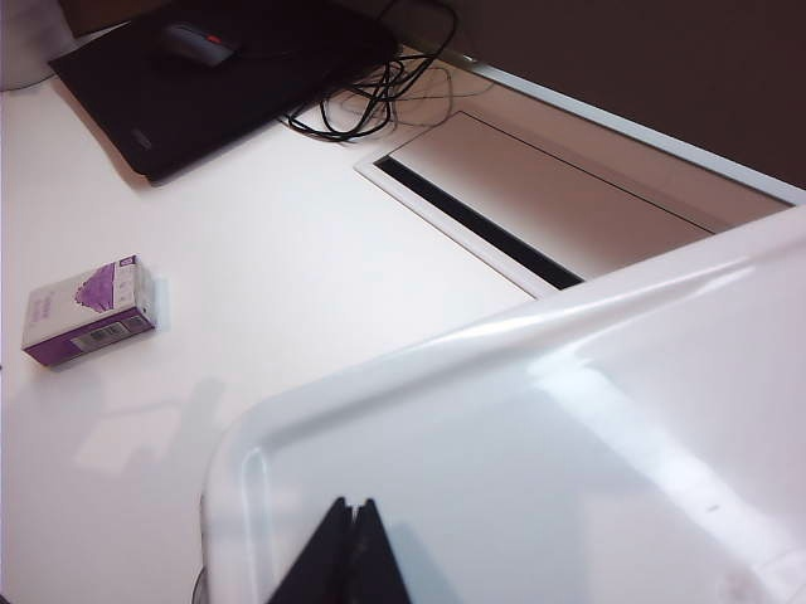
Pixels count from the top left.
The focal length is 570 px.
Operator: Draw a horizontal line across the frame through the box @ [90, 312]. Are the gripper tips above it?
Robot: No
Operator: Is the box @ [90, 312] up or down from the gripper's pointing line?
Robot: Down
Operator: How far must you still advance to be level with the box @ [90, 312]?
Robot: 23.2cm
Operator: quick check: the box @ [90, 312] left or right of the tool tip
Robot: Left
